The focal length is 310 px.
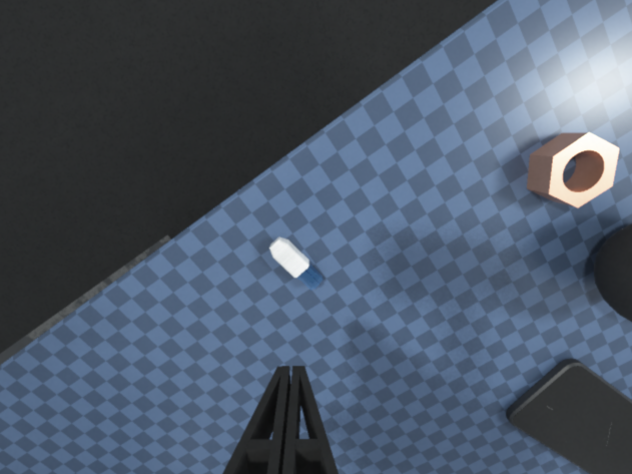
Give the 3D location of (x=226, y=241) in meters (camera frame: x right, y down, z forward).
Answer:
(-0.061, 0.003, 0.213)

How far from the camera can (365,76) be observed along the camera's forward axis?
746 mm

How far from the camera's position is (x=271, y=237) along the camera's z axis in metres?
0.21

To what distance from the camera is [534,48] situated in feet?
0.60

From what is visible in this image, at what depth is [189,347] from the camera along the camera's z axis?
0.782 feet

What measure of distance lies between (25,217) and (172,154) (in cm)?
44.2

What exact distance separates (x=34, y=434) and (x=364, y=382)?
282 millimetres

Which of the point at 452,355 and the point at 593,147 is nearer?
the point at 593,147

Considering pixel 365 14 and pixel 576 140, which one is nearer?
pixel 576 140

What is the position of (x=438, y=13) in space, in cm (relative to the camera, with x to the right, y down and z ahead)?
(27.9, -51.0, 71.2)

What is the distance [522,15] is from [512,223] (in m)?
0.12

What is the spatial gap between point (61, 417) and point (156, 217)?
651 millimetres

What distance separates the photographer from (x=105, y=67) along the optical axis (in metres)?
0.72

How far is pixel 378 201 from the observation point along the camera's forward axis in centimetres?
20.8

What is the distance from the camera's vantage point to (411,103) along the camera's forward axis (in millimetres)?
190

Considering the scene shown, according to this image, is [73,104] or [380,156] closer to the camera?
[380,156]

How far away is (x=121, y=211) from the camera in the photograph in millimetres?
827
